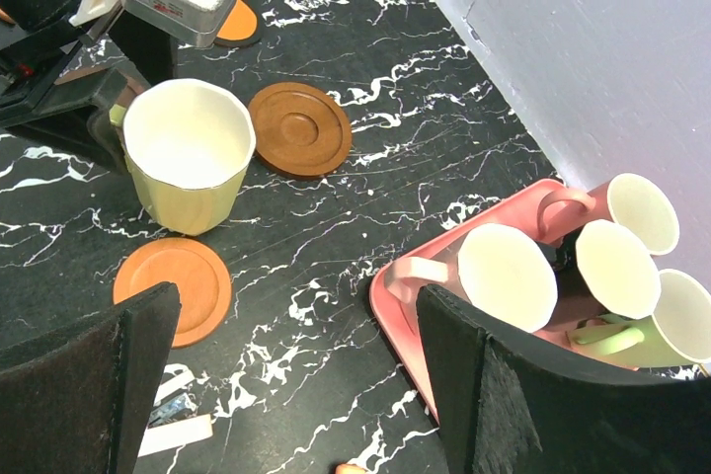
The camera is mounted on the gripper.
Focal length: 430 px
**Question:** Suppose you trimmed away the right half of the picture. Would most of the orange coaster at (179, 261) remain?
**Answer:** yes

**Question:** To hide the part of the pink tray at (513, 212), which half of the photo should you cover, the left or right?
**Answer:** right

